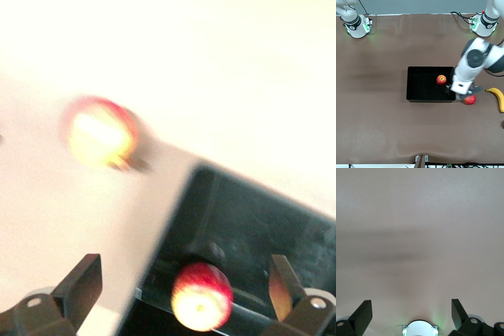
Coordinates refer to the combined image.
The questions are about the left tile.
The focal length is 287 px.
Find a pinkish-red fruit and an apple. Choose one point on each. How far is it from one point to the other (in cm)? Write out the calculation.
Pinkish-red fruit: at (100, 132), depth ≈ 29.6 cm
Apple: at (201, 295), depth ≈ 32.5 cm
Difference in the image plane ≈ 21.0 cm
Depth difference = 32.5 − 29.6 = 2.9 cm
Distance = √(difference in the image plane² + depth difference²) = √(21.0² + 2.9²) = 21.2 cm
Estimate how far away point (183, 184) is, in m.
0.373
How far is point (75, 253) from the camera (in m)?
0.390
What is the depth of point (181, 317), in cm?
32.8
